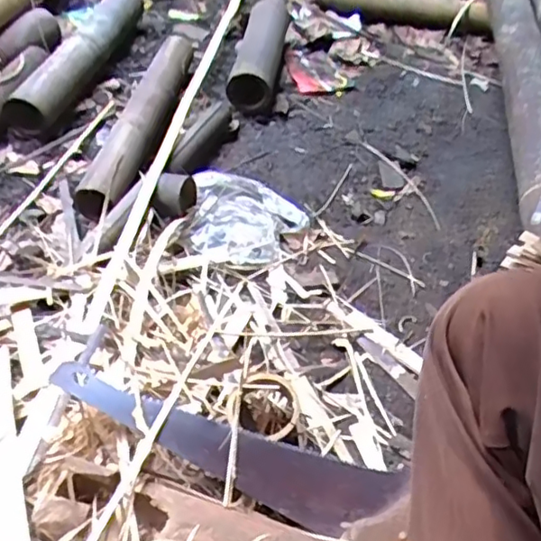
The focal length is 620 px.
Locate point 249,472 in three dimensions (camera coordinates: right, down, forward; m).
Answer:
(-0.022, 0.213, 0.638)

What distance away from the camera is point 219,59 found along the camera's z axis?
136.9 centimetres

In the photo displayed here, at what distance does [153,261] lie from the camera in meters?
0.90

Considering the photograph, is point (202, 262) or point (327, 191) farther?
point (327, 191)

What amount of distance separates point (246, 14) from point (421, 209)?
67.7 centimetres

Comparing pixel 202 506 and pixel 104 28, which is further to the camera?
pixel 104 28

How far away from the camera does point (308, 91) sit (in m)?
1.28

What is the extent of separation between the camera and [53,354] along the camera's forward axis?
776 mm

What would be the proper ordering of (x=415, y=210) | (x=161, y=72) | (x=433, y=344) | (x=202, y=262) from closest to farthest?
(x=433, y=344), (x=202, y=262), (x=415, y=210), (x=161, y=72)

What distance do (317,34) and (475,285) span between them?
3.781 ft

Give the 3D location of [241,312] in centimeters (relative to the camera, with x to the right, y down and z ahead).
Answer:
(-4.0, 5.8, 85.0)

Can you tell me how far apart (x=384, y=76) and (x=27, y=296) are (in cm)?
88.2

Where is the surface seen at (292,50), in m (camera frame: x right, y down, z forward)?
(0.051, -0.480, 1.397)

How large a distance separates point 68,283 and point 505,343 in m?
0.63

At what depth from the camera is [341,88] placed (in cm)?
130.2

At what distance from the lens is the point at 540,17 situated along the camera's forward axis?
4.209 ft

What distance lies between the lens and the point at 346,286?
0.91m

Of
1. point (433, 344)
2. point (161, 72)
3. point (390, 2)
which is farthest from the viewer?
point (390, 2)

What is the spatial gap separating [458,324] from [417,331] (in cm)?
45.5

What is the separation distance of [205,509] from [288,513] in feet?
0.28

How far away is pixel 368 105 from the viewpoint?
1.27 metres

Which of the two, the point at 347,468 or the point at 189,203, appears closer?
the point at 347,468

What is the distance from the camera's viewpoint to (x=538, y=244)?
0.71 meters
